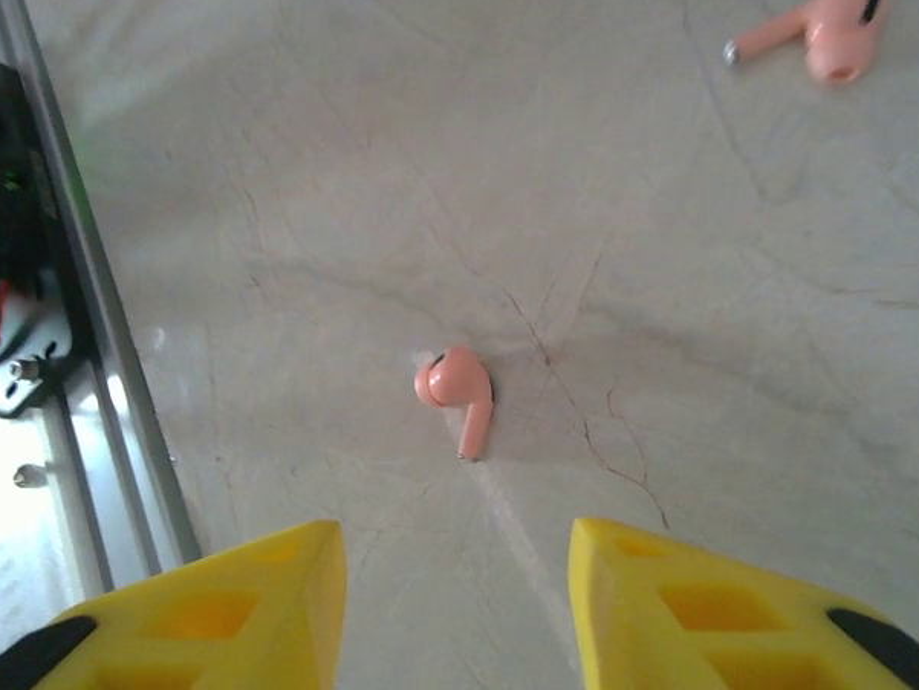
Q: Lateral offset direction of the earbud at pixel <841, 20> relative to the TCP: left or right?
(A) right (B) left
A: A
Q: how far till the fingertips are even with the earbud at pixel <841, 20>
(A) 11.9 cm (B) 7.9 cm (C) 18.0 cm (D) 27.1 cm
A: B
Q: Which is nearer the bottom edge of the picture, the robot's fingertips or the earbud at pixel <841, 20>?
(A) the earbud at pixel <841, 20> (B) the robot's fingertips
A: B
